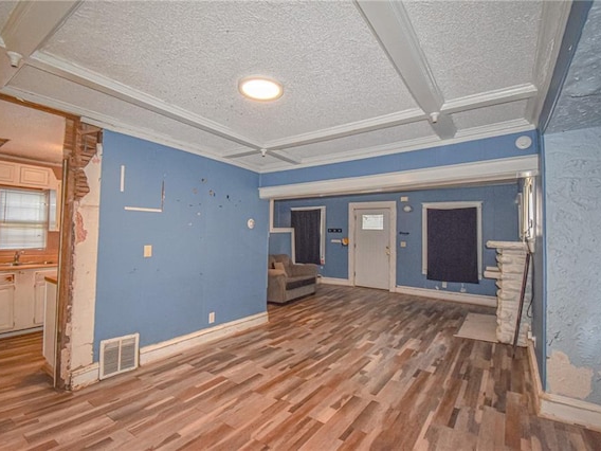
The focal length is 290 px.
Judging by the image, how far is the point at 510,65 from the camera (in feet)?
5.84

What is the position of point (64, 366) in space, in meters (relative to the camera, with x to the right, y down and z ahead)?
(-2.00, 1.19, 2.40)

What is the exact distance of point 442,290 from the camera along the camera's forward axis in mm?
6379

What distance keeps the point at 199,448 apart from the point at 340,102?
8.44 feet

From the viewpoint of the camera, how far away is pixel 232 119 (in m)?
2.64

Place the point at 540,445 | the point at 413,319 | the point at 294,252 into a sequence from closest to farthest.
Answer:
the point at 540,445
the point at 413,319
the point at 294,252

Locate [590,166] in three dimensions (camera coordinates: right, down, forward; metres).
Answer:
(2.06, -0.42, 2.13)

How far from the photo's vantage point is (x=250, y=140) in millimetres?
3193

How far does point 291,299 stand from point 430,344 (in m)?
2.81

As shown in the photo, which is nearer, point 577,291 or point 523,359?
point 577,291

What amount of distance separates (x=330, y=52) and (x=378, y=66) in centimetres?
33

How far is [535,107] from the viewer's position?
7.43 feet

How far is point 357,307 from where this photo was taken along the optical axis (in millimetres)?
5501

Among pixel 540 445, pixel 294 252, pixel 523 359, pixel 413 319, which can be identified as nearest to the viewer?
pixel 540 445

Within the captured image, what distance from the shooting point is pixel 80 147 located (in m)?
2.51

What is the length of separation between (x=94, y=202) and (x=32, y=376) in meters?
1.71

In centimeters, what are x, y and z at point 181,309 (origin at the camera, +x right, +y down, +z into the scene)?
(-137, 96, 330)

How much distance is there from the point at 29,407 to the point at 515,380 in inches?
164

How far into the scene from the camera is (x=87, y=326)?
8.35 feet

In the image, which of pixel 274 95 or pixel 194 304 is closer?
pixel 274 95

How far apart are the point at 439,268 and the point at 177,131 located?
19.0ft

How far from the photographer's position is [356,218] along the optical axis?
7.59 m
